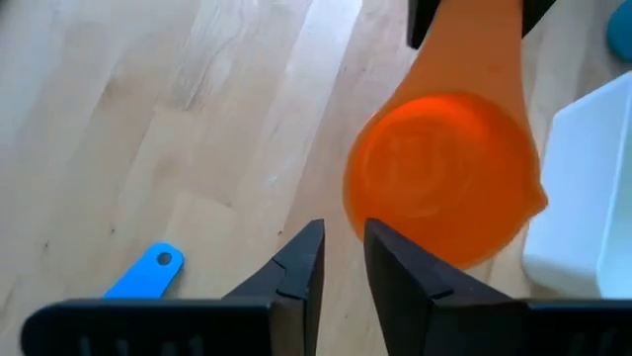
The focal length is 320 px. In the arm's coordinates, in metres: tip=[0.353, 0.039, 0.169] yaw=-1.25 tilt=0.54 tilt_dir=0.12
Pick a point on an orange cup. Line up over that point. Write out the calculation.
Orange cup: at (441, 174)
Where the gripper would land: (308, 239)
Gap right in the picture ≈ 0.042 m
Gap up in the picture ≈ 0.025 m
Picture right, in the arm's axes = (cos(yaw), sin(yaw)) = (cos(-1.25), sin(-1.25)) = (0.315, -0.949)
Picture up, in the arm's axes = (-sin(yaw), cos(yaw)) = (0.949, 0.315)
Move = gap right · picture right + gap up · picture up = 0.042 · (0.315, -0.949) + 0.025 · (0.949, 0.315) = (0.037, -0.032) m
Target = tip + move = (0.353, 0.039) + (0.037, -0.032) = (0.390, 0.007) m
Distance to move = √(0.037² + (-0.032)²) = 0.049 m
Lined up before the move (within 0.02 m)? 0.049 ≥ 0.02, so no
